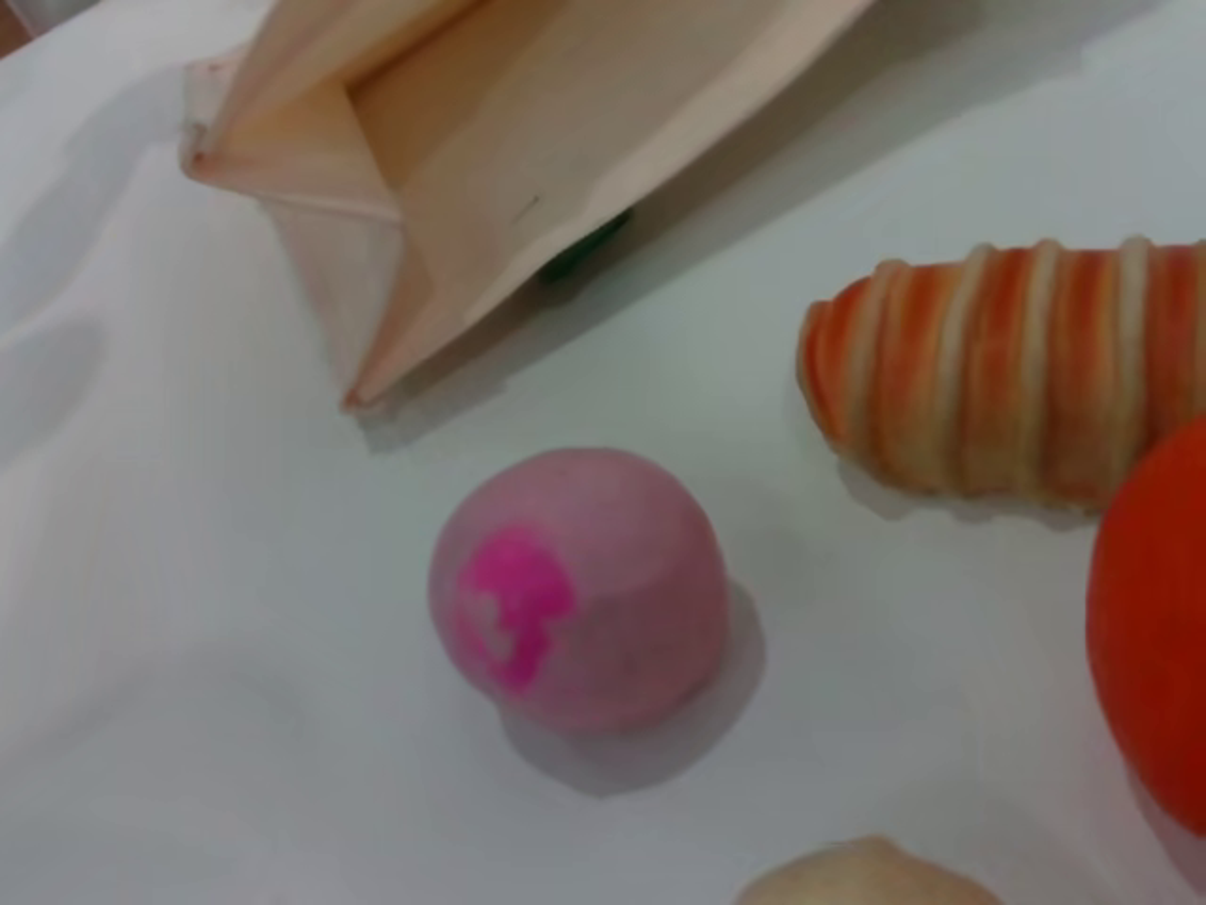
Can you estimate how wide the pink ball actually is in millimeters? 62 millimeters.
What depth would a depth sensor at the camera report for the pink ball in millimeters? 222 millimeters.
